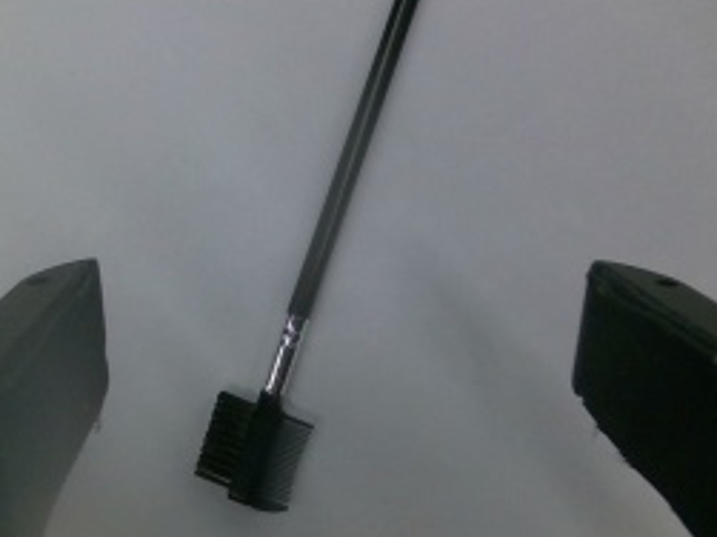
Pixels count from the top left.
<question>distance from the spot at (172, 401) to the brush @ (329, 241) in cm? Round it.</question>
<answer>approximately 6 centimeters</answer>
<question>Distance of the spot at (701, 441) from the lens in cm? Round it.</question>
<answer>approximately 8 centimeters</answer>
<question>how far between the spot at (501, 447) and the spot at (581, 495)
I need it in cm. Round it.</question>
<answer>approximately 2 centimeters</answer>
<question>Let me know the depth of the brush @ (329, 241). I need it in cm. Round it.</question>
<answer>approximately 15 centimeters</answer>
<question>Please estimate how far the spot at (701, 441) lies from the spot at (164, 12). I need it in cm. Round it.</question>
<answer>approximately 14 centimeters</answer>
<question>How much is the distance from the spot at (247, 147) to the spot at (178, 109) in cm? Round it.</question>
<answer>approximately 2 centimeters</answer>
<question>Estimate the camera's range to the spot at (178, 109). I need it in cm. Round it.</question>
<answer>approximately 15 centimeters</answer>
